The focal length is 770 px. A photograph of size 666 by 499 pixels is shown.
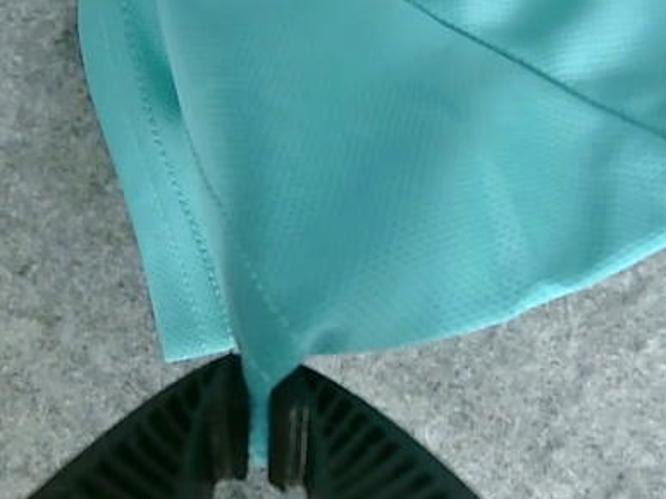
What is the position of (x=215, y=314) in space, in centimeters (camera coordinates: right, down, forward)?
(-2.9, 1.6, 19.2)

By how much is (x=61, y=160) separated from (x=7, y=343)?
4.8cm

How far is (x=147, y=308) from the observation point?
200 millimetres

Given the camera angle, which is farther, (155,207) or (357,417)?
(155,207)

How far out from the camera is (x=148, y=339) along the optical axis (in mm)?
200

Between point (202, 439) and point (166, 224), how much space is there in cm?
9.5

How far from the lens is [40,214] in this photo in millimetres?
198

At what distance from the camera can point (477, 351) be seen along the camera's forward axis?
0.200 metres

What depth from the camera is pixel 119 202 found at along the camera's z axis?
0.649ft

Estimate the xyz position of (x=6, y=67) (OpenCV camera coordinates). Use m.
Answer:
(-0.081, -0.045, 0.196)

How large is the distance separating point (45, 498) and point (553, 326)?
0.141m

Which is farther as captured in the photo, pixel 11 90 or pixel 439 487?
pixel 11 90

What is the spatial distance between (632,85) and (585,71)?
0.42 inches

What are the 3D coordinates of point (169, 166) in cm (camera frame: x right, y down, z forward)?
(-4.0, -2.1, 19.3)

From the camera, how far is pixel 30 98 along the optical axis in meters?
0.197

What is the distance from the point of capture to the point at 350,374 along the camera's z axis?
0.199 meters

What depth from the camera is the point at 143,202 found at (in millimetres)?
194

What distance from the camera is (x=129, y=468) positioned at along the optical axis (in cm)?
9.9

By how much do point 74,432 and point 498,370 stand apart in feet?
0.361

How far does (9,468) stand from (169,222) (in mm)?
76

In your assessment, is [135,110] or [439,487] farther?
[135,110]
